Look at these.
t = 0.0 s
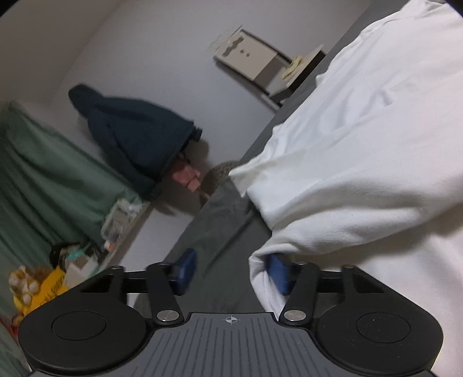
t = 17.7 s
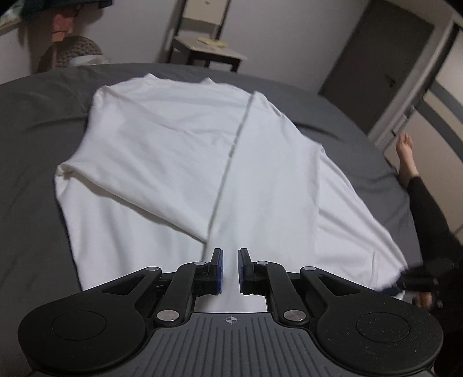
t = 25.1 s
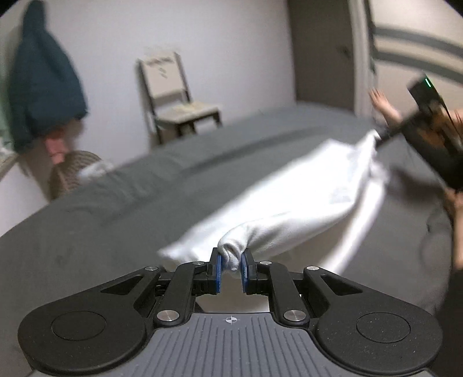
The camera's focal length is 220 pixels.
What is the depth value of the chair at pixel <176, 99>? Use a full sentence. The distance between the lens and the chair at pixel <176, 99> is 161.4 cm.
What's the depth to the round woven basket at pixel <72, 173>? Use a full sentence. From where the picture was taken, the round woven basket at pixel <72, 173> is about 120.6 cm away.
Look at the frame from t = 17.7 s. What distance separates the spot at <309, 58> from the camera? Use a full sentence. The range from the camera to the spot at <309, 58> is 192.1 cm.
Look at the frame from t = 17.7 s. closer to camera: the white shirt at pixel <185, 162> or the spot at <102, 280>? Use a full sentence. Between the white shirt at pixel <185, 162> and the spot at <102, 280>, the lens is nearest to the spot at <102, 280>.
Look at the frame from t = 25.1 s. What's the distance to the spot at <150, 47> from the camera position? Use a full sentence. The distance between the lens and the spot at <150, 47> is 130.2 cm.
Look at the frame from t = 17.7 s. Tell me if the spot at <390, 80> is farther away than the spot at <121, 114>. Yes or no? yes
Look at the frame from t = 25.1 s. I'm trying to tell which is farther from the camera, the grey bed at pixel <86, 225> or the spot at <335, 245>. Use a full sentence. Seen from the camera, of the grey bed at pixel <86, 225> and the spot at <335, 245> the further one is the grey bed at pixel <86, 225>.
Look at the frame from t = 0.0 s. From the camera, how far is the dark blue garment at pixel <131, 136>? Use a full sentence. The camera sees the dark blue garment at pixel <131, 136> at a depth of 107.1 cm.
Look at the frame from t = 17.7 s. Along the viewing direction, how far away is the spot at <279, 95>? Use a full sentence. The distance between the lens and the spot at <279, 95> is 57.3 cm.
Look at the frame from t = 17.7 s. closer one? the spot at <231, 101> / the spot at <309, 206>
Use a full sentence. Looking at the spot at <231, 101> and the spot at <309, 206>, the camera sits closer to the spot at <309, 206>.
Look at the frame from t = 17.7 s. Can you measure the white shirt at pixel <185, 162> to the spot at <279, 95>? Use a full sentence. The 3D distance between the white shirt at pixel <185, 162> and the spot at <279, 95> comes to 46.2 cm.
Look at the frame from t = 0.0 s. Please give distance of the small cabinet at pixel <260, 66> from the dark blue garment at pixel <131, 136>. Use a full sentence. The dark blue garment at pixel <131, 136> lies at a distance from the small cabinet at pixel <260, 66> of about 100.5 cm.
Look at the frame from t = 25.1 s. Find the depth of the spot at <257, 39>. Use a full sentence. From where the picture was taken, the spot at <257, 39> is about 190.6 cm away.
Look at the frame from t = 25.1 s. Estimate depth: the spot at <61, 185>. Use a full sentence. The image puts the spot at <61, 185> at a depth of 117.2 cm.
